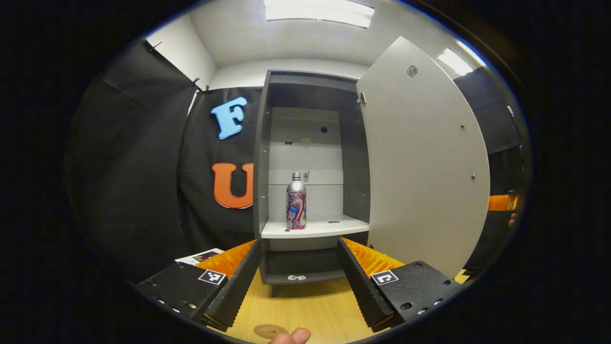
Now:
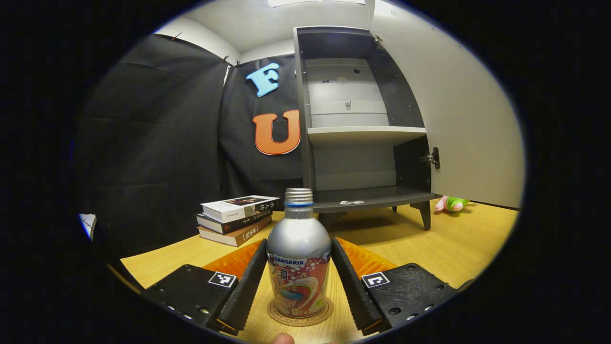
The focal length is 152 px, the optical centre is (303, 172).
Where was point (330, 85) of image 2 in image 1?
[291, 149]
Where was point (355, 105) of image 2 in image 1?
[313, 176]
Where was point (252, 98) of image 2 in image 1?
[214, 140]
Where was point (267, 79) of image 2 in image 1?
[231, 118]
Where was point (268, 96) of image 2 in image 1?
[230, 141]
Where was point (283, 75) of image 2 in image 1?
[249, 115]
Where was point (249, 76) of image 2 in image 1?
[214, 110]
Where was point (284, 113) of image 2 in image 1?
[244, 166]
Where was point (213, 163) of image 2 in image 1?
[175, 207]
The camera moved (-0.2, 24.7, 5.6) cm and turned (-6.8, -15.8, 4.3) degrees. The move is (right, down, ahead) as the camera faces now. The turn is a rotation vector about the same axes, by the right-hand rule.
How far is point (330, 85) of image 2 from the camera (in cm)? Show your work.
Same point in image 1: (291, 149)
Lens distortion: too large to triangulate
Depth by eye: about 58.0 cm
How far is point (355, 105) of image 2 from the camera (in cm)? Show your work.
Same point in image 1: (313, 176)
Lens distortion: too large to triangulate
Depth by eye: about 55.8 cm
